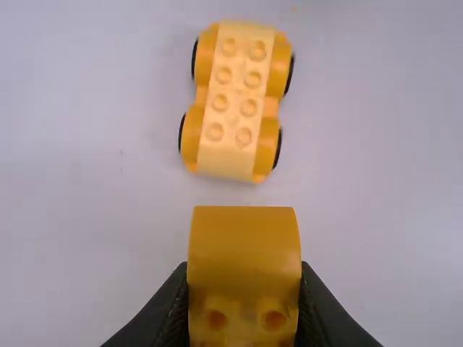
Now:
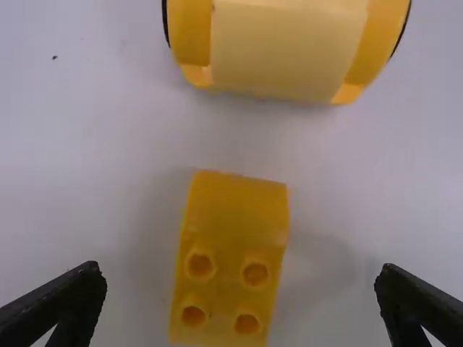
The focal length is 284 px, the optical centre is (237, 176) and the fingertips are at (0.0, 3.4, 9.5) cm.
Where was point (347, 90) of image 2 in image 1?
[258, 177]
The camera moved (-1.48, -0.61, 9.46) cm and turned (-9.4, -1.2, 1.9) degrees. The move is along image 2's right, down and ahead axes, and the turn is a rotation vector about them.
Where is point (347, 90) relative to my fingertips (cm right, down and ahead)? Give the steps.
In image 1: (258, 177)
Lens distortion: small
Corrected for the turn = (258, 177) rotated by (9.4, 1.2, -1.9) degrees = (264, 129)
Parallax in x = 264 − 347 = -83 px
Pixels from centre = 264 − 237 = 27 px
Depth = (focal length × move right − pixels from centre × move ahead) ÷ parallax = (284 × (-1.48) − 27 × 9.46) ÷ (-83) = (-420.32 − 255.42) ÷ (-83) = -675.74 ÷ (-83) = 8.1 cm
Right of the camera = (x − centre x) × depth ÷ focal length = (347 − 237) × 8.1 ÷ 284 = 3.1 cm
Down from the camera = (y − centre y) × depth ÷ focal length = (90 − 176) × 8.1 ÷ 284 = -2.5 cm
Offset = (right, down, depth) − fingertips = (3.1, -2.5, 8.1) − (0.0, 3.4, 9.5) = (3.1, -5.9, -1.4) cm
Between the fingers? no
